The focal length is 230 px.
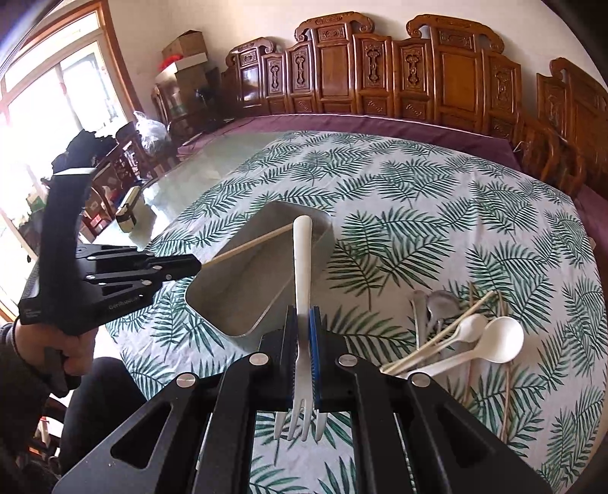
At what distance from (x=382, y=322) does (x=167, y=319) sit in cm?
31.3

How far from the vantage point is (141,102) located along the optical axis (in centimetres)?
138.8

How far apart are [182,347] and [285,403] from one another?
0.923 feet

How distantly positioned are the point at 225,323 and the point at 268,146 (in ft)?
1.934

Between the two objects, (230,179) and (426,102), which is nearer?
(230,179)

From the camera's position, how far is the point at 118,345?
29.5 cm

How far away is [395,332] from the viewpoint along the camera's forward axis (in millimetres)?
244

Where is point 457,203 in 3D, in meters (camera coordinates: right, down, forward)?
(0.286, -0.097, 0.357)

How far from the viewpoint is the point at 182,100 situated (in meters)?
1.398

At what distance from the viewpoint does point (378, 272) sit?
0.302 meters

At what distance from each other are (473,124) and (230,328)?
1.300 metres

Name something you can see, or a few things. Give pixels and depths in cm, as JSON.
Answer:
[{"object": "white plastic fork", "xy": [301, 262], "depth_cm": 13.6}]

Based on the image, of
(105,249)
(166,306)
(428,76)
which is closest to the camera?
(105,249)

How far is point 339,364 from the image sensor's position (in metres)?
0.078

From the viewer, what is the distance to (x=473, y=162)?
44.1cm

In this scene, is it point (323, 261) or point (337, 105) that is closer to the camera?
point (323, 261)

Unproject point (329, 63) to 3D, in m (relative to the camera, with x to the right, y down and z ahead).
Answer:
(0.159, -1.135, 1.025)

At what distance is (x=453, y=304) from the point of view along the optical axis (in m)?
0.244
